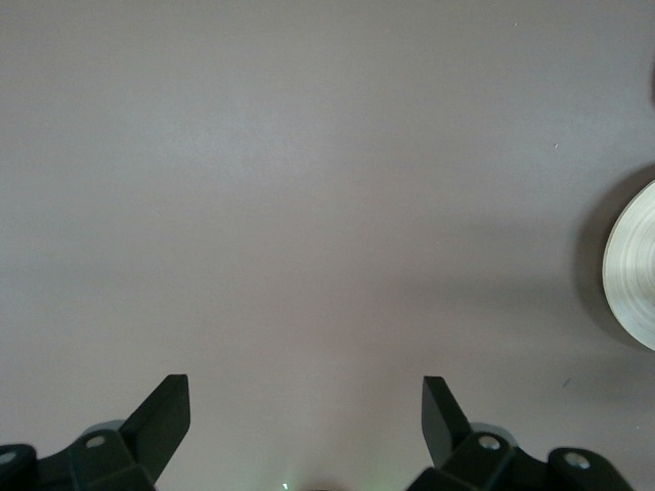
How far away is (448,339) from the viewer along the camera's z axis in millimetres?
646

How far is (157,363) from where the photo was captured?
0.70 metres

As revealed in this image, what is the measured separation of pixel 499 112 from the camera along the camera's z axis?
0.58m

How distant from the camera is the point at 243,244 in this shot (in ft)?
2.12

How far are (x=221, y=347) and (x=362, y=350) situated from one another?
24.2cm

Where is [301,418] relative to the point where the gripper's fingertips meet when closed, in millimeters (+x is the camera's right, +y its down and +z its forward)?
(-41, 234, 529)

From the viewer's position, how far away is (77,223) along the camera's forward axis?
2.178ft

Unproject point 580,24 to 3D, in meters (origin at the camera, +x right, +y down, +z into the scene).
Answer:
(0.349, -0.315, 0.549)

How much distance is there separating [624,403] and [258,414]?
61.1 cm

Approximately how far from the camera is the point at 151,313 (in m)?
0.68

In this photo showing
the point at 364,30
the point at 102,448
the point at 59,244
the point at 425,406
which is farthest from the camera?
the point at 59,244

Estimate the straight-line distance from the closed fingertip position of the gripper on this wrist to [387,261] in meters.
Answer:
0.48

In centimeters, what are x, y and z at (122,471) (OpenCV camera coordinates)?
(-4.7, 5.0, 8.9)

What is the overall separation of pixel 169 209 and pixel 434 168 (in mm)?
427

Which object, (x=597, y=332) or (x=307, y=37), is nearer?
(x=307, y=37)

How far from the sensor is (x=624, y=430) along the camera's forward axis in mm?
648

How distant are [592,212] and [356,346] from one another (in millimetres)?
418

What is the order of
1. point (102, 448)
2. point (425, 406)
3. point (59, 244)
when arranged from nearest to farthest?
point (102, 448)
point (425, 406)
point (59, 244)

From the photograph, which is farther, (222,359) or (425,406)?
(222,359)

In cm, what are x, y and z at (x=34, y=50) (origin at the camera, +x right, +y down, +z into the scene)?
(-46.5, -31.3, 61.9)

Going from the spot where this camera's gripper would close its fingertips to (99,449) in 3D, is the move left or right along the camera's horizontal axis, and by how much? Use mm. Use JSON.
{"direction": "left", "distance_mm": 49}

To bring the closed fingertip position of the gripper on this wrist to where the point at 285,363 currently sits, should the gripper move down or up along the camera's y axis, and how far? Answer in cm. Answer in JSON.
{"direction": "down", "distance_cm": 13.2}

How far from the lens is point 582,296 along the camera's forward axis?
24.26 inches

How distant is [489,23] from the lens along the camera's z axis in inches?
21.96

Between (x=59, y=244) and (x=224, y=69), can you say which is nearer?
(x=224, y=69)

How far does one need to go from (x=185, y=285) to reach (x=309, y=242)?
8.85 inches

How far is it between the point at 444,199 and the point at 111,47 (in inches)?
22.29
